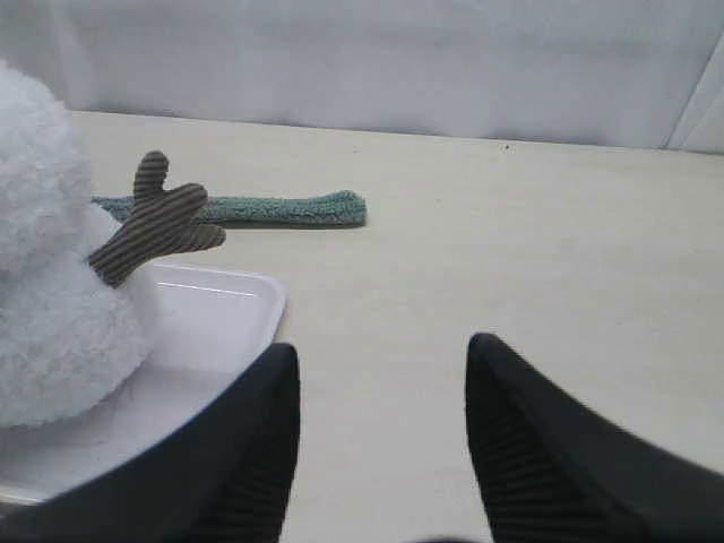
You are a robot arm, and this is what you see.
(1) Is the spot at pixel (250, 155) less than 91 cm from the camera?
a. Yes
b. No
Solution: a
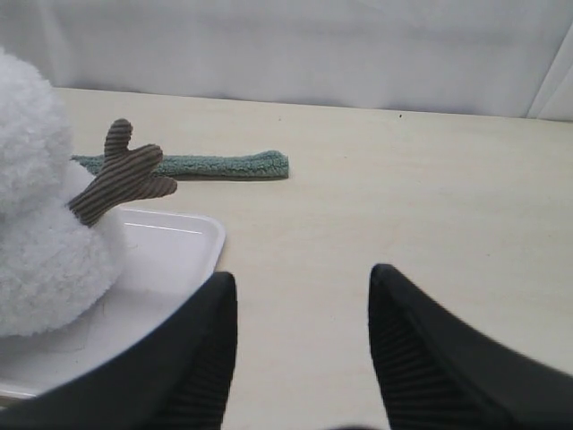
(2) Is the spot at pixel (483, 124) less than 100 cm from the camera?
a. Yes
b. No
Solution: a
